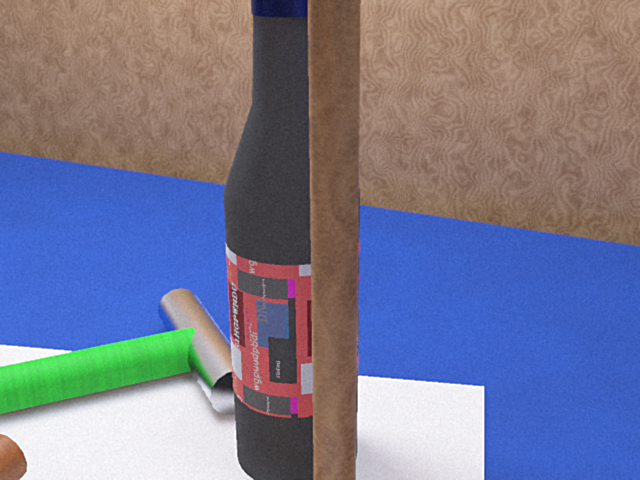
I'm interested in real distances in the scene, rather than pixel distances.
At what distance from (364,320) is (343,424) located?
23.1 centimetres

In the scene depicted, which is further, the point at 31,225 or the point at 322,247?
the point at 31,225

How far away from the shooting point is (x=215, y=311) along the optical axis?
57.6cm

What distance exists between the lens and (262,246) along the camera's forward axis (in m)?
0.359

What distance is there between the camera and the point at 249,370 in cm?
38.7

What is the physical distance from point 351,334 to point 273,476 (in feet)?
0.381

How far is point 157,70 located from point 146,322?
359mm

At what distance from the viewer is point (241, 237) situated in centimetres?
36.4

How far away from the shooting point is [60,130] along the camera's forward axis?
0.922m

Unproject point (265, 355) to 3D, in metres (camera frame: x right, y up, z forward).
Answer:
(-0.024, -0.051, 0.379)

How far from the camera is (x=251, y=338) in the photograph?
38.0 cm

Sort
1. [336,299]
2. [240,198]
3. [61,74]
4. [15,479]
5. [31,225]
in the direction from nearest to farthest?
[336,299]
[240,198]
[15,479]
[31,225]
[61,74]

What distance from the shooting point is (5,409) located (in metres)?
0.455

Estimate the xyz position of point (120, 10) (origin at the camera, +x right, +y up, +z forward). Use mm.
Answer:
(-194, 223, 836)

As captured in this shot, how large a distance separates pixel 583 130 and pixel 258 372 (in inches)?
16.30

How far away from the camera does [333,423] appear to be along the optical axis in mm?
332

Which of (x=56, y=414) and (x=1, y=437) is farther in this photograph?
(x=56, y=414)

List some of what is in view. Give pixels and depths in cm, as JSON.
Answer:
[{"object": "bottle", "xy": [274, 254], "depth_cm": 35.9}]
